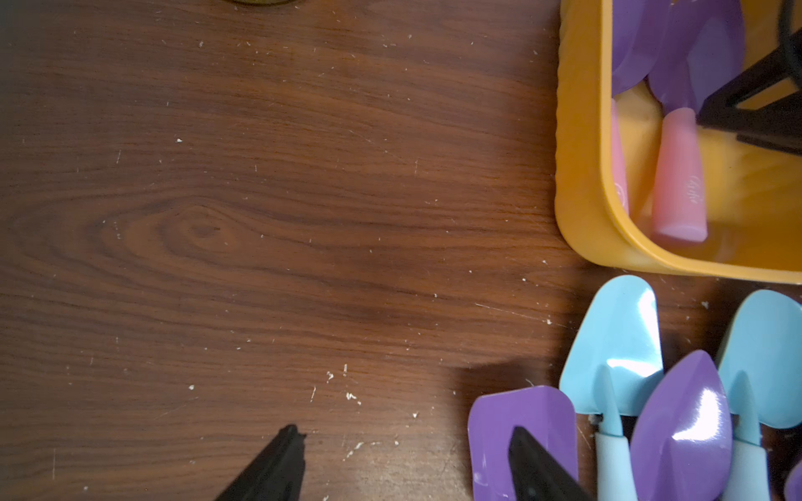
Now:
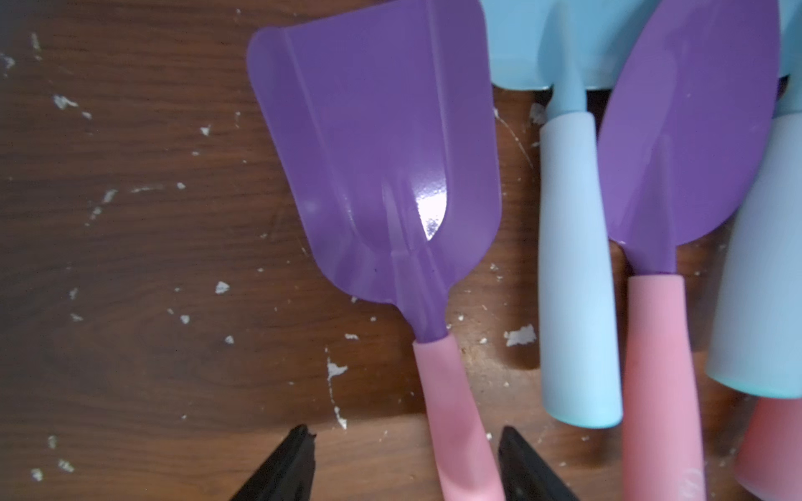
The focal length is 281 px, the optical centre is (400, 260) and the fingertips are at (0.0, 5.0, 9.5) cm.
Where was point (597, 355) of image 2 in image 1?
out of view
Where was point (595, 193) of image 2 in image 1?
[632, 489]
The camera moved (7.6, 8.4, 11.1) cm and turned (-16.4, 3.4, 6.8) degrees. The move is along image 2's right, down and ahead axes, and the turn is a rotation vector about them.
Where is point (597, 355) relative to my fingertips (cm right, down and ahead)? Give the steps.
Match in image 1: out of view, so can't triangulate
Depth by eye ≈ 9.8 cm
Right of the camera ≈ 6.9 cm
Down from the camera ≈ 3.1 cm
From the fingertips = (right, down, depth) − fingertips = (6.9, 3.1, 9.8) − (0.0, 5.0, 9.5) = (6.9, -1.9, 0.3) cm
Between the fingers? no
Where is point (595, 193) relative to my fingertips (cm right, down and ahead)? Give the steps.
Match in image 1: (632, 489)
Lens distortion: small, but non-square pixels can throw off triangulation
Depth by eye ≈ 10.1 cm
Right of the camera = (x − centre x) × depth / focal length = (595 − 400) × 10.1 / 281 = 7.0 cm
Down from the camera = (y − centre y) × depth / focal length = (193 − 260) × 10.1 / 281 = -2.4 cm
From the fingertips = (right, down, depth) − fingertips = (7.0, -2.4, 10.1) − (0.0, 5.0, 9.5) = (7.0, -7.4, 0.6) cm
Between the fingers? no
